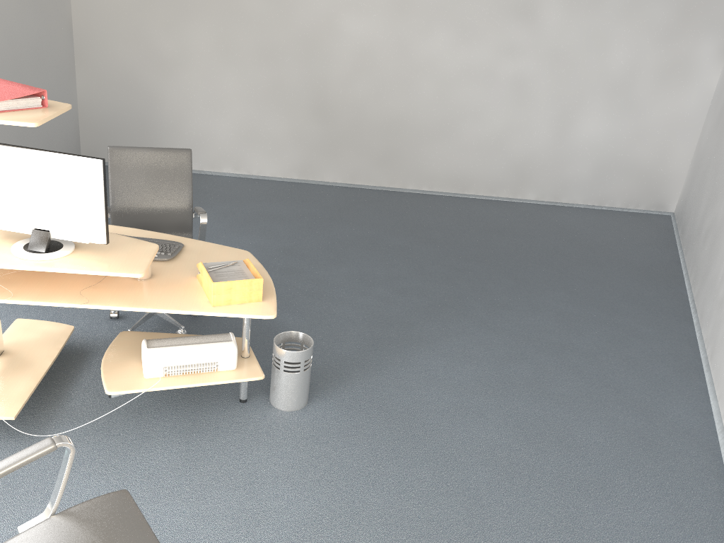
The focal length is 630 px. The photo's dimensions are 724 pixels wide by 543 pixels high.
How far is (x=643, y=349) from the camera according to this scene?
4407mm

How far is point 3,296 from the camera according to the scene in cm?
260

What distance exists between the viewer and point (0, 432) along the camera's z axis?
2.91m

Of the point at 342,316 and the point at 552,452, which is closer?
the point at 552,452

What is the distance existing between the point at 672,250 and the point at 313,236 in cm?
373

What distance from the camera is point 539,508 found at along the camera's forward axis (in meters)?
2.87

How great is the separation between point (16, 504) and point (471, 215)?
5.20m

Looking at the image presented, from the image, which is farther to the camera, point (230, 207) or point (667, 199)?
point (667, 199)

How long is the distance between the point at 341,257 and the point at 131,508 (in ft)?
11.5

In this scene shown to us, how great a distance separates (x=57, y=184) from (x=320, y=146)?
15.2ft

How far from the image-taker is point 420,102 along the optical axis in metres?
6.92

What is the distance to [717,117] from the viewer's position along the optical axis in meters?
6.52

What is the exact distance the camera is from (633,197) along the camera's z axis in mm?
7611

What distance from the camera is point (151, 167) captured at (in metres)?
3.80

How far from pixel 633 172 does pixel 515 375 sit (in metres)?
4.62

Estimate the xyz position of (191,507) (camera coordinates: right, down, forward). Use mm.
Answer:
(-715, 992, 2638)

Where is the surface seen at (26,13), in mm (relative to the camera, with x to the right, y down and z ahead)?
(-2800, -2151, 5232)

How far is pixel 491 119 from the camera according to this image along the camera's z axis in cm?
707

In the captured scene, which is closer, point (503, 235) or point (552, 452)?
point (552, 452)

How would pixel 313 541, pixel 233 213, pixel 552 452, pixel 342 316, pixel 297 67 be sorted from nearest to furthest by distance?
pixel 313 541 < pixel 552 452 < pixel 342 316 < pixel 233 213 < pixel 297 67

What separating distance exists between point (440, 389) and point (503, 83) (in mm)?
4405

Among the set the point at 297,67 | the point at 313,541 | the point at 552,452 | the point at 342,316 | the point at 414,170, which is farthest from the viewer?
the point at 414,170

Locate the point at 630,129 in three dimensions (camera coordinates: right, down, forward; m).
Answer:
(3.10, -1.65, 7.25)
